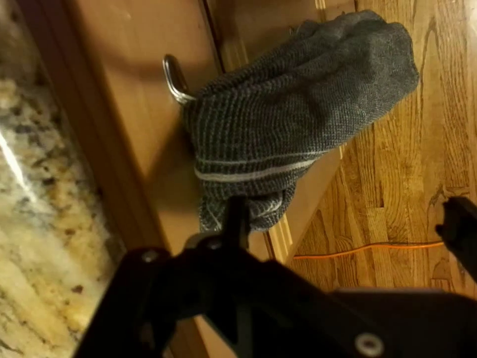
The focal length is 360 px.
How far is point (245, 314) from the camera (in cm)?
9.7
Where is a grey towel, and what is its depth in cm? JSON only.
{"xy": [284, 108], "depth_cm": 25.9}
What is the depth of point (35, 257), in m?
0.133
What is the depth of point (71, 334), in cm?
15.1
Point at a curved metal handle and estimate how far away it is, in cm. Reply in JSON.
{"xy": [183, 97], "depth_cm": 22.7}
